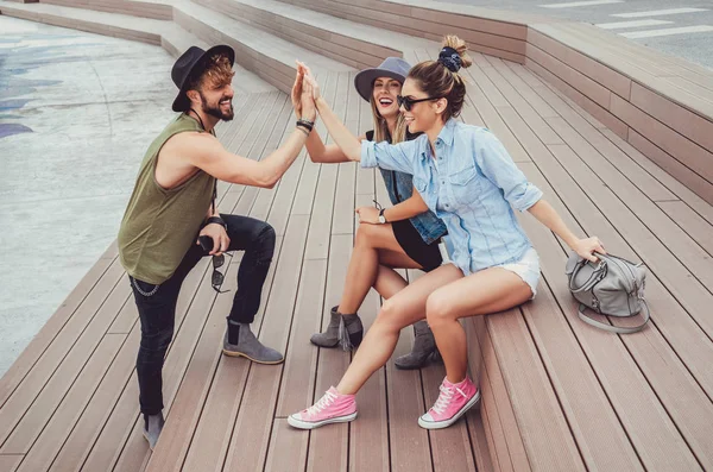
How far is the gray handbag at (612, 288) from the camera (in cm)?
213.9
